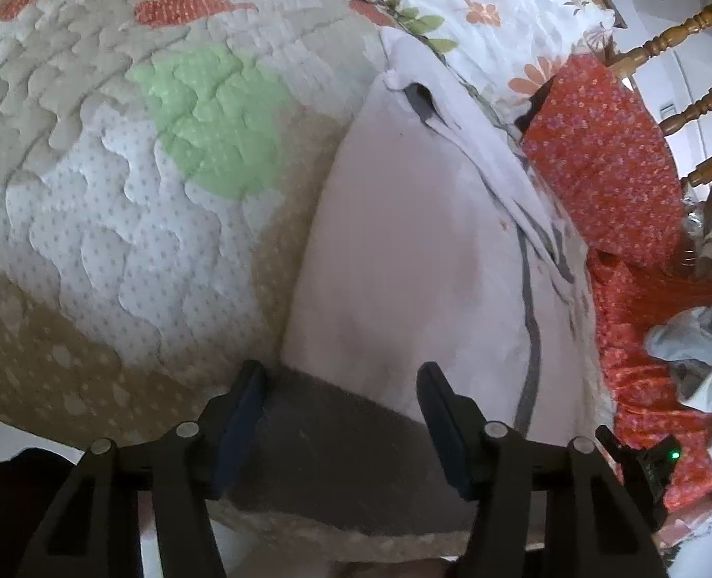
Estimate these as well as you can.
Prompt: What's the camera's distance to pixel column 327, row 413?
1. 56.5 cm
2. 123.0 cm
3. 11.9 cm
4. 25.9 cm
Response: 3

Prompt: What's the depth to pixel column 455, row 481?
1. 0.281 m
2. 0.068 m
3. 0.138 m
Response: 2

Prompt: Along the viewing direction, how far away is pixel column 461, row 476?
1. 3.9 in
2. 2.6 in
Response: 2

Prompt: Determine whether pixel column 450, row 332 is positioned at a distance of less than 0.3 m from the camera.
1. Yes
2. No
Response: 1

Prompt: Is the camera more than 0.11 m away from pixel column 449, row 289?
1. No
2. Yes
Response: 2

